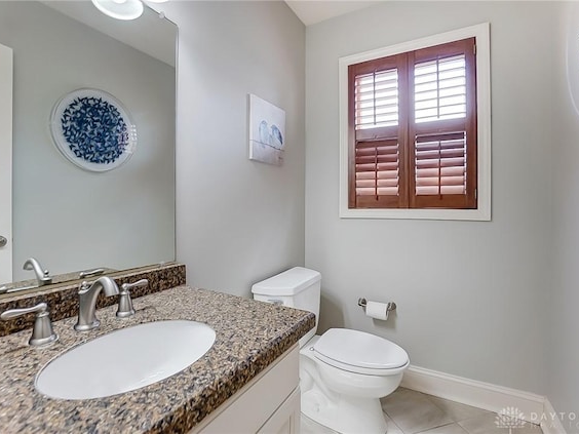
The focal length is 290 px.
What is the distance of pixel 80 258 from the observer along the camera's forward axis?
937mm

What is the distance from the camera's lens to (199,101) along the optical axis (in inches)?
52.2

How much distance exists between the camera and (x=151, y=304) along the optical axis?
0.98m

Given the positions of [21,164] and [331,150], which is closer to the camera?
[21,164]

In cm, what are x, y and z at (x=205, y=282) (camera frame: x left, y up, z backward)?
(40, -31, -137)

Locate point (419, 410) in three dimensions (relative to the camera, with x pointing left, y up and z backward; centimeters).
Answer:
(-75, -113, -173)

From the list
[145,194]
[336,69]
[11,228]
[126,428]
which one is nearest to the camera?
[126,428]

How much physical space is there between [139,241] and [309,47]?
1.96 m

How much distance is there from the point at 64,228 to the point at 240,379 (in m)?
0.73

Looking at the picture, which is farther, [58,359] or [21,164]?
[21,164]

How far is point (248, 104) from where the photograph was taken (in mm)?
1632

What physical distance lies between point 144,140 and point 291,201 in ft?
3.75

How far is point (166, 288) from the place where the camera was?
1155mm

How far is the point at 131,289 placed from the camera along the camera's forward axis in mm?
1020

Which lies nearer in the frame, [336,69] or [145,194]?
[145,194]

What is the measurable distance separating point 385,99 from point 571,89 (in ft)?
3.05

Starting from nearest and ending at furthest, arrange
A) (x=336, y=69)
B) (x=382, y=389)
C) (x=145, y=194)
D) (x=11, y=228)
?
1. (x=11, y=228)
2. (x=145, y=194)
3. (x=382, y=389)
4. (x=336, y=69)

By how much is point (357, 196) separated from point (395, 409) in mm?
1335

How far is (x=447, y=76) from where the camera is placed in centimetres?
184

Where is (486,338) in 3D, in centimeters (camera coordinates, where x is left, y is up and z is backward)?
(-115, -71, -177)

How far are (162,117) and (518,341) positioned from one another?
7.14 feet

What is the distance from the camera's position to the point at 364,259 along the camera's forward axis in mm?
2091

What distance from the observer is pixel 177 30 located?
1205 mm
